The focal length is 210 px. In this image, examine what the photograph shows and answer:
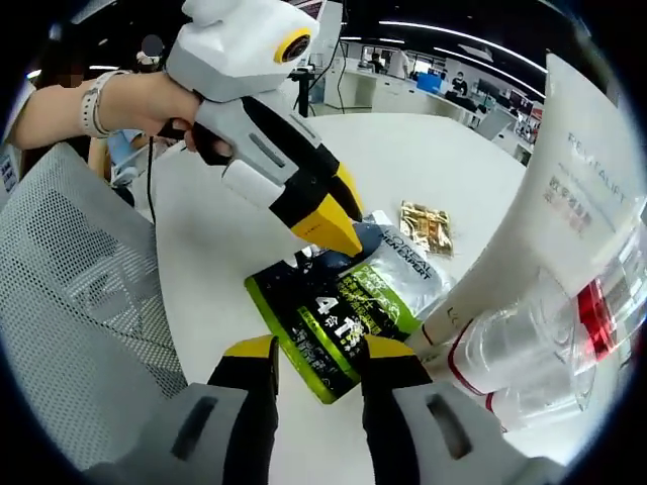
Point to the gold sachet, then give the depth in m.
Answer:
(424, 224), 0.225 m

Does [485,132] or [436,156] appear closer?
[436,156]

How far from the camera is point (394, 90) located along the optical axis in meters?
2.032

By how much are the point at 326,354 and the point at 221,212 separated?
0.603 feet

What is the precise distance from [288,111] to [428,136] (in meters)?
0.498

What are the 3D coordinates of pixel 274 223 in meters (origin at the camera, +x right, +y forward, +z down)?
(-0.047, 0.215, -0.020)

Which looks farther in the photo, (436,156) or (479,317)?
(436,156)

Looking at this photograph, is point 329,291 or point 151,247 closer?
point 329,291

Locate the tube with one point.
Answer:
[551, 202]

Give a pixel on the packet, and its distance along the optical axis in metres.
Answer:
[329, 323], 0.148 metres

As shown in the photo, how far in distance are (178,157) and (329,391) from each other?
1.442 feet

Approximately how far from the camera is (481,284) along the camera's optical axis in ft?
0.237

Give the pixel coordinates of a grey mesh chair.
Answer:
[82,303]

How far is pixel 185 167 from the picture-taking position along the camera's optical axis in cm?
29.5

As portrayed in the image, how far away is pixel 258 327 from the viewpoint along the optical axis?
0.473 ft

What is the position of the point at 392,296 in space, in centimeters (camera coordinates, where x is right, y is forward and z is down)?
(5.9, 16.3, 4.3)

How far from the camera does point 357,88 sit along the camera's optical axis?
9.365 feet

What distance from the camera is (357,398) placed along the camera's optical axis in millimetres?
114

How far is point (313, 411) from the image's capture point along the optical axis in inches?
4.21

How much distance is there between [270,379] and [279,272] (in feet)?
0.357

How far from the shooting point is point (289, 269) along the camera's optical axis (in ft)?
0.586
